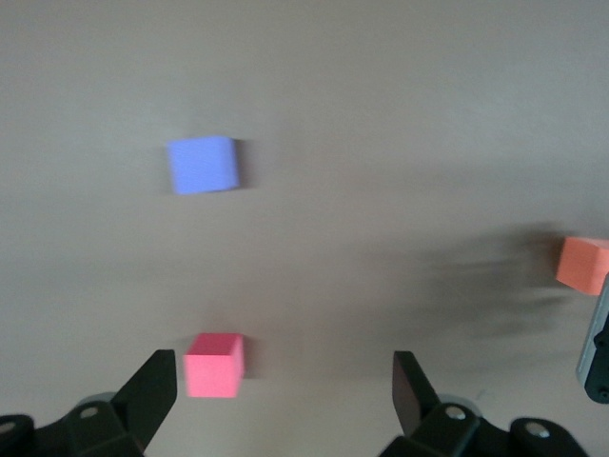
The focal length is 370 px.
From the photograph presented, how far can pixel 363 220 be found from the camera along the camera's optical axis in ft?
1.608

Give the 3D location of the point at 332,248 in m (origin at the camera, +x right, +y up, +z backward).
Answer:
(0.034, -0.021, -0.498)

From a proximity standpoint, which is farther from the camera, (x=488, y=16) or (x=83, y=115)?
(x=83, y=115)

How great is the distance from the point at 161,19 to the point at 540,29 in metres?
0.458

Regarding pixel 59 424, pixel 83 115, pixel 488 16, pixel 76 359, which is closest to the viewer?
pixel 59 424

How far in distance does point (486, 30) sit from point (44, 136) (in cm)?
57.0

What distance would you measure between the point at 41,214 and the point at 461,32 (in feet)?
1.937

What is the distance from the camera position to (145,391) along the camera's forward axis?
12.3 centimetres

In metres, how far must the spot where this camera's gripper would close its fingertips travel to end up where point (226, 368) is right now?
0.341

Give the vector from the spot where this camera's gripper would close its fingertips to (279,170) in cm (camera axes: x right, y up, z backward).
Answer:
(-2.6, 14.2, -31.5)

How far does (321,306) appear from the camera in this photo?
20.29 inches

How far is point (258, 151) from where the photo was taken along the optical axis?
1.558 ft

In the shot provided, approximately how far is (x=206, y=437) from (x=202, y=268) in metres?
0.272

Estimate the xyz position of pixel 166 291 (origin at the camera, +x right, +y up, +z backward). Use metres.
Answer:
(-0.198, -0.083, -0.516)

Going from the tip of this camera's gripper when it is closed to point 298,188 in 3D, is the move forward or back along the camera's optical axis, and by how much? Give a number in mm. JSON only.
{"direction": "forward", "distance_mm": 319}

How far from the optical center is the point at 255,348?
1.742ft

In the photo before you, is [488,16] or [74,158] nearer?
[488,16]

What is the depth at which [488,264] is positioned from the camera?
499mm

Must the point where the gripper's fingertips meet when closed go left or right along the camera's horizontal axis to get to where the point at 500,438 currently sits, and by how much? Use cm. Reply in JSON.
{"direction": "right", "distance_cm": 6.4}

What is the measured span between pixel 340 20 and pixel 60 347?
1.939ft

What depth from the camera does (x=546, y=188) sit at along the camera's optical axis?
1.567 ft

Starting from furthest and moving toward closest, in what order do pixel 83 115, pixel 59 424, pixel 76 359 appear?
pixel 76 359, pixel 83 115, pixel 59 424

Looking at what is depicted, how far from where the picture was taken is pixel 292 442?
563 millimetres

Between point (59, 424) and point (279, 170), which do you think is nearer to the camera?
point (59, 424)

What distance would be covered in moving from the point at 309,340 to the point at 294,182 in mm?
225

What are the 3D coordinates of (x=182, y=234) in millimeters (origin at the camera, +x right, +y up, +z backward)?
(-169, -3, -498)

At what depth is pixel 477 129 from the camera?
0.464m
